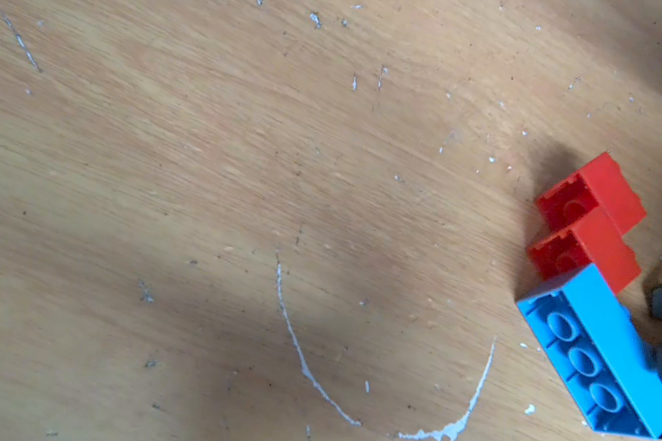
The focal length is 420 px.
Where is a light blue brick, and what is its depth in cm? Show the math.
Location: (580, 322)
Endpoints: (565, 381), (639, 337)
Size in the image = √((639 - 565)² + (381 - 337)²) = 86 px
True size ≈ 3.7 cm
Distance from the camera = focal length · true size / size in the image = 420 · 3.7 / 86 = 18.1 cm
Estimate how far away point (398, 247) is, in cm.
18.2
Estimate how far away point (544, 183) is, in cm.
21.0
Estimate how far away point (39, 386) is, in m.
0.139
